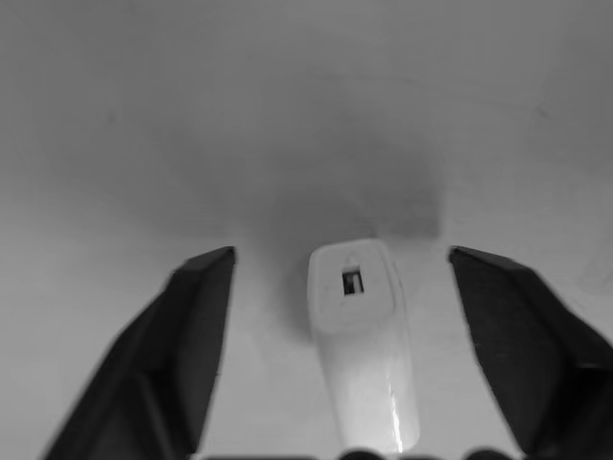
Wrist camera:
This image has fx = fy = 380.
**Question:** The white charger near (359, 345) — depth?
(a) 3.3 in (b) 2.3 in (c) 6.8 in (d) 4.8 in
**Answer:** a

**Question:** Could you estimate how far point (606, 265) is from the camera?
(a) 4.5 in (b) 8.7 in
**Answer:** a

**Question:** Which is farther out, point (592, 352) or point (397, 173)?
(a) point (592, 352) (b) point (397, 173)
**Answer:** b

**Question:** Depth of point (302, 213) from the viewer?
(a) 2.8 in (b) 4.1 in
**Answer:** b

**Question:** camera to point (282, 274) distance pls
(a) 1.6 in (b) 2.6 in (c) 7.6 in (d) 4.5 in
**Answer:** d

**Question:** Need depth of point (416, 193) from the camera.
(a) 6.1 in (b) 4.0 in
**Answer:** b

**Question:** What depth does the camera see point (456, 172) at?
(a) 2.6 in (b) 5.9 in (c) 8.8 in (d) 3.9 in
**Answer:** d

